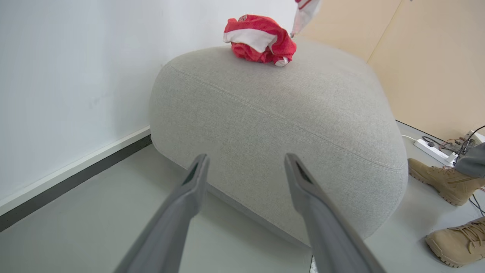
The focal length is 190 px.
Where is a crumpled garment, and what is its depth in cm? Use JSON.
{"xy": [261, 37], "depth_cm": 35.1}
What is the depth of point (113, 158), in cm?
52.9
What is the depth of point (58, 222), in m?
0.392
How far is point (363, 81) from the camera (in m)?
0.499
